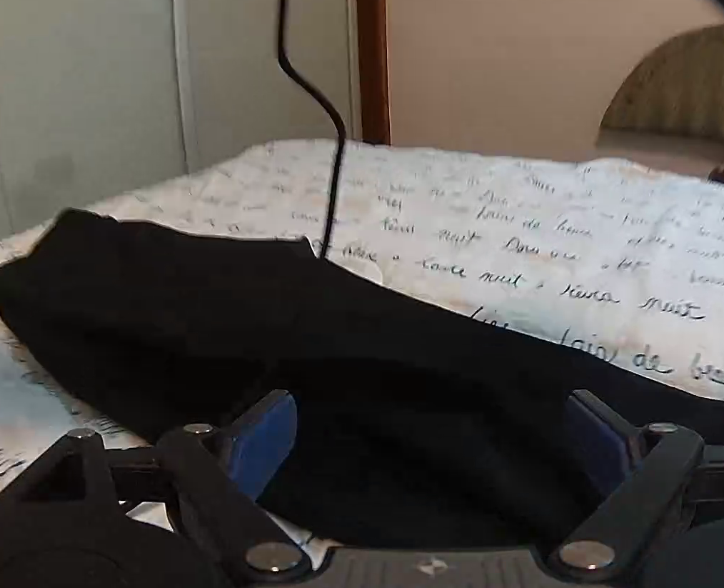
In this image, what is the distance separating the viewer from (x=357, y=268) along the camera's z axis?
1.269ft

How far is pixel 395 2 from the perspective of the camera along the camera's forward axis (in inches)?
63.66

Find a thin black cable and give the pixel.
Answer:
(341,138)

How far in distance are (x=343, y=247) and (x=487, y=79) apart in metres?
1.316

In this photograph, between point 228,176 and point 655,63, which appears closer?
point 228,176

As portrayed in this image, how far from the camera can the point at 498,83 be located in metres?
1.505

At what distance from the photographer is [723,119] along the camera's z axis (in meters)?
1.105

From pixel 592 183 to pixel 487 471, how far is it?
48.0 centimetres

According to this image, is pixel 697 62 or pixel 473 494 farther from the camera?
pixel 697 62

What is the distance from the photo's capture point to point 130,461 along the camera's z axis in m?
0.085

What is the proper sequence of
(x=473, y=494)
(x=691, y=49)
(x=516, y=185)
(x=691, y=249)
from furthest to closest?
(x=691, y=49) > (x=516, y=185) > (x=691, y=249) > (x=473, y=494)

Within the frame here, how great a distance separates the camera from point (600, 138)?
53.23 inches

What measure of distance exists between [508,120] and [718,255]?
1299 millimetres

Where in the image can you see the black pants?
[266,325]

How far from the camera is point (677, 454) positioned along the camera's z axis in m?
0.075

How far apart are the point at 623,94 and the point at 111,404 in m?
1.430

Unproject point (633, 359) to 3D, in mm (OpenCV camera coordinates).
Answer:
(136, 34, 244)

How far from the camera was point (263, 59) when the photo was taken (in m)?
1.376

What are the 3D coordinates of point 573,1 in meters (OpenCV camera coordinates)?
(0.573, -0.833, 1.268)
